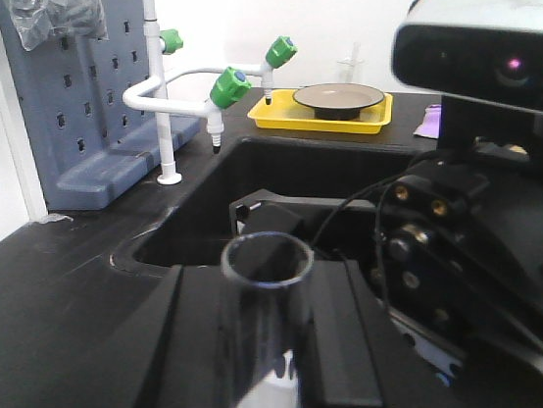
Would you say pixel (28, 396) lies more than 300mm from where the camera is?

Yes.

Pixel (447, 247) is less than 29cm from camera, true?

Yes.

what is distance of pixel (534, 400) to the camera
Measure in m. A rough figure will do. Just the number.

0.15

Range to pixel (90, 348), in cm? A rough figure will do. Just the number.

52

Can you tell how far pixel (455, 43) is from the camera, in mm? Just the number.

149

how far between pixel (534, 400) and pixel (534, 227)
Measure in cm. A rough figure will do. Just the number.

5

